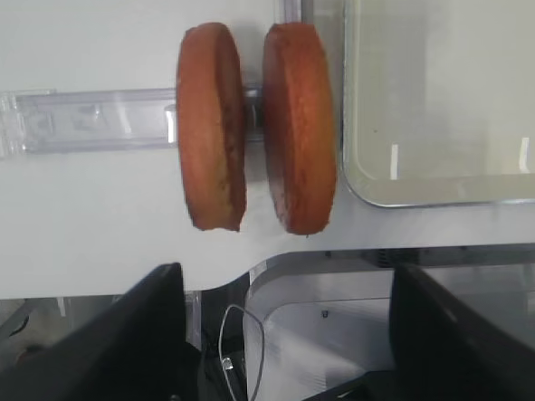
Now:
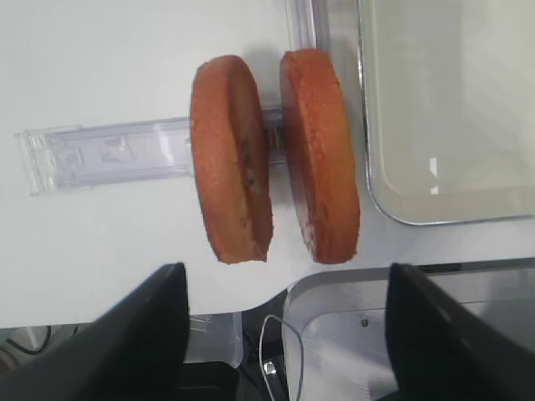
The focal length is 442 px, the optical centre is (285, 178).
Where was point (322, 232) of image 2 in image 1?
[298, 198]
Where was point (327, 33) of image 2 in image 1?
[311, 12]
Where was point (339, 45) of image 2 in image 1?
[321, 25]
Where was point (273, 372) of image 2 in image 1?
[230, 368]
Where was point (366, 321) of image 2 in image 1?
[326, 312]
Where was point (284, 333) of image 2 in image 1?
[245, 323]
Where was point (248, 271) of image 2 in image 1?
[218, 247]
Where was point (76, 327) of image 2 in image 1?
[35, 299]
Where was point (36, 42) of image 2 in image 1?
[13, 0]
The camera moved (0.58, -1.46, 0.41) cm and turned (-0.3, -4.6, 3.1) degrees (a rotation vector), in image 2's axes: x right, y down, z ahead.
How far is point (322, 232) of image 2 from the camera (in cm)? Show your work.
Match in image 1: (298, 198)
Lens distortion: small
Without the rotation = (298, 198) rotated by (0.3, 4.6, -3.1) degrees = (335, 194)
Disparity in y = 194 - 232 = -38 px
Pixels from centre = 194 - 178 = 16 px
Depth = (focal length · move down - pixels from centre · move ahead) / disparity = (442 · (-1.46) - 16 · 0.41) / (-38) = (-645.32 - 6.56) / (-38) = -651.88 / (-38) = 17.2 cm
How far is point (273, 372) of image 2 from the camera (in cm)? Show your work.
Match in image 1: (230, 368)
Lens distortion: small
Without the rotation = (230, 368) rotated by (0.3, 4.6, -3.1) degrees = (276, 366)
Disparity in y = 366 - 372 = -6 px, too small to triangulate
Depth by eye ≈ 106.2 cm
